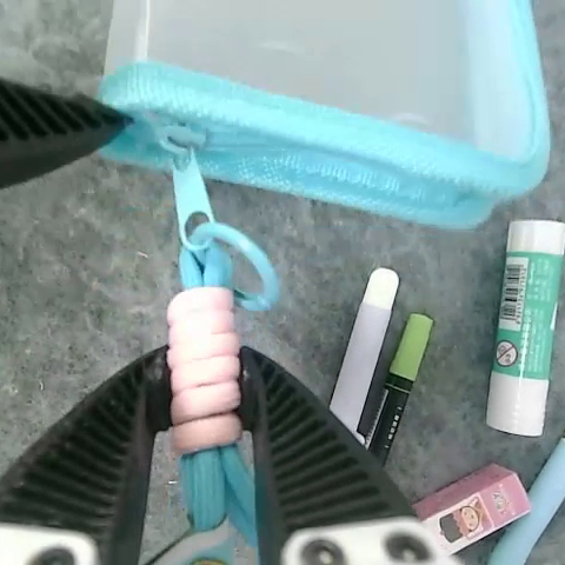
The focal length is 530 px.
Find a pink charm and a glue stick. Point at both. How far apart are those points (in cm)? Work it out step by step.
Pink charm: at (203, 381), depth ≈ 11.8 cm
Glue stick: at (526, 324), depth ≈ 20.1 cm
Offset across the image ≈ 11.6 cm
Depth offset = 20.1 − 11.8 = 8.3 cm
Total distance = √(offset across the image² + depth offset²) = √(11.6² + 8.3²) = 14.3 cm
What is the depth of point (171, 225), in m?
0.204
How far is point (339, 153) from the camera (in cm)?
14.7
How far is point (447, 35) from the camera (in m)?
0.215
